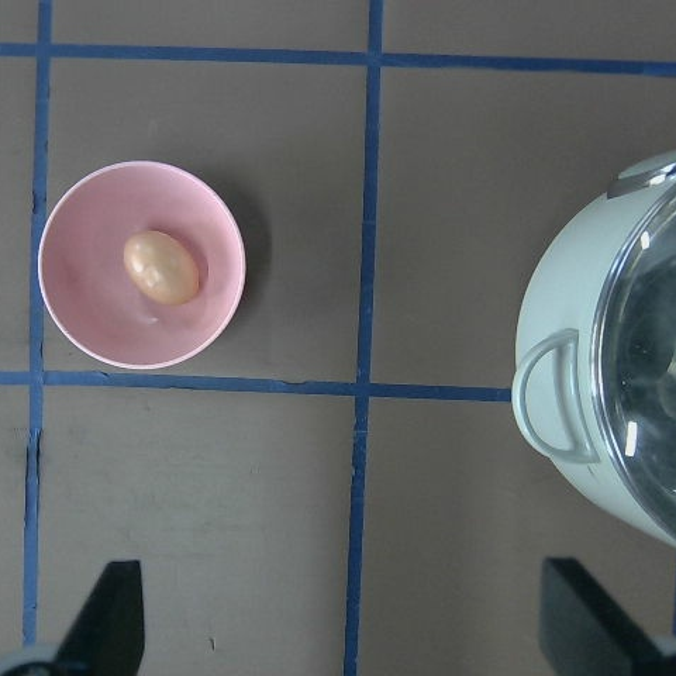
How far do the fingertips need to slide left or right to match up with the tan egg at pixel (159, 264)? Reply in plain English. 10.1 cm left to line up with the tan egg at pixel (159, 264).
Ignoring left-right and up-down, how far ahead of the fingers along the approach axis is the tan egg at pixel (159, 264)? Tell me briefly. About 30.5 cm.
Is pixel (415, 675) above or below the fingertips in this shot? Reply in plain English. Pixel (415, 675) appears below the fingertips in the shot.
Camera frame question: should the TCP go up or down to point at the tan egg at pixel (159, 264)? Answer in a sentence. Go up to aim at the tan egg at pixel (159, 264).
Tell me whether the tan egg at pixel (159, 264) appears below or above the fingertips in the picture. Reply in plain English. The tan egg at pixel (159, 264) appears above the fingertips in the picture.
